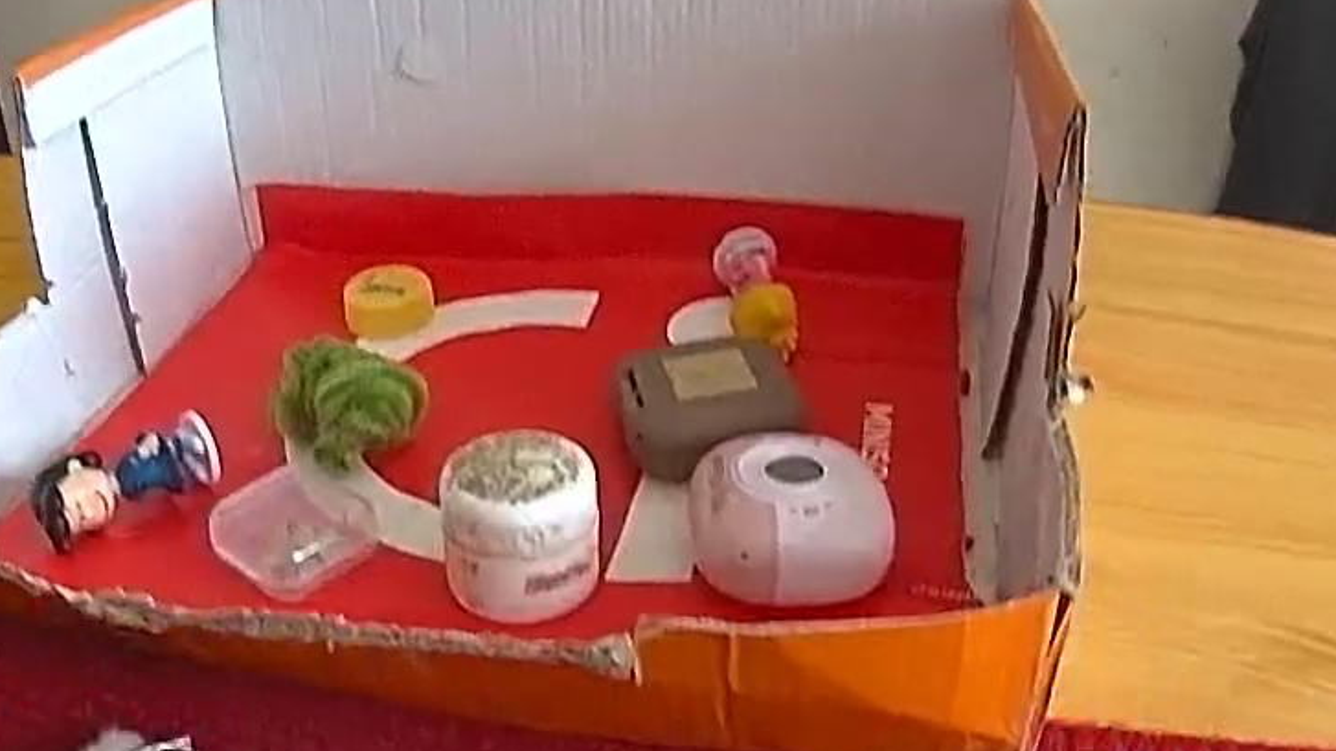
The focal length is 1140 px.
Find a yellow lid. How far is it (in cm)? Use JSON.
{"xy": [386, 294], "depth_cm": 35.8}
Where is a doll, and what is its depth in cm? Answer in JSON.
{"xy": [125, 478], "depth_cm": 27.8}
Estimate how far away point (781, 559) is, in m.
0.234
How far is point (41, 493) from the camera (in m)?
0.261
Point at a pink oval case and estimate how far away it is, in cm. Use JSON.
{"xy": [791, 518], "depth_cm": 23.7}
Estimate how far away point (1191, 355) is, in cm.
35.4
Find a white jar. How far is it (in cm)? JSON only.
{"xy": [520, 518], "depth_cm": 23.9}
